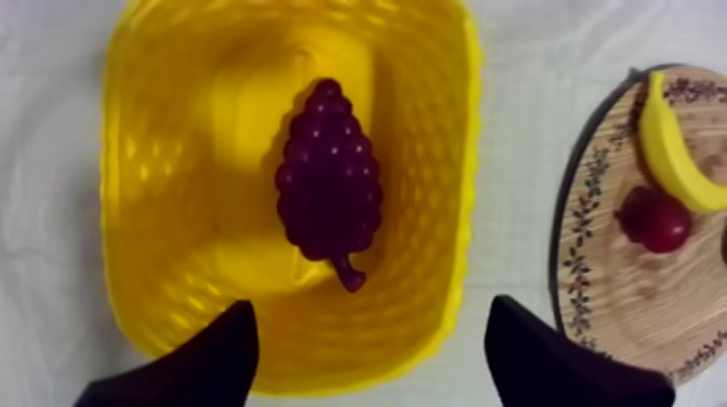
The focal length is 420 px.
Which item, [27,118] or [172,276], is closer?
[172,276]

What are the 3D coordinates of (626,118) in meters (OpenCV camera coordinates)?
(0.217, -0.073, 0.288)

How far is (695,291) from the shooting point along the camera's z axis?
32.0cm

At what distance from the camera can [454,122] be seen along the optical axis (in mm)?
203

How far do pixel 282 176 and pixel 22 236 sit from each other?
28.2 cm

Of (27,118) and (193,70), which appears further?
(27,118)

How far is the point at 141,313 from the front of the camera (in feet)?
0.67

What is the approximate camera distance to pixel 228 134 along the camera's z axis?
280mm

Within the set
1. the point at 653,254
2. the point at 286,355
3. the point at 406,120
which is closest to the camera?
the point at 286,355

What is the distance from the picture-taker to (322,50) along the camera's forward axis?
27.5 cm

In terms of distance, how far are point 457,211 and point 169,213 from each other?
0.17 m

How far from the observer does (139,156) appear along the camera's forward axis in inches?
8.21

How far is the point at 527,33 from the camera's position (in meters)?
0.29

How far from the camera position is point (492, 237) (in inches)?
12.23

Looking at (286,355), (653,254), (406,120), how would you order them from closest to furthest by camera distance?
(286,355)
(406,120)
(653,254)

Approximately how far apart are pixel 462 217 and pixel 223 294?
0.18 metres

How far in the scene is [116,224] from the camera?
18.9cm

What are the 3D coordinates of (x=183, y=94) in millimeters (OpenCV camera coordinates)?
(-115, -72, 243)

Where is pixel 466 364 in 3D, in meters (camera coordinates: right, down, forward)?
(0.086, 0.130, 0.324)

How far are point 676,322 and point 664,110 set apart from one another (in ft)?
0.71

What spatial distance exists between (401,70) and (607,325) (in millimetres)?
278

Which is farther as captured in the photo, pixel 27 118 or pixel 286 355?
pixel 27 118
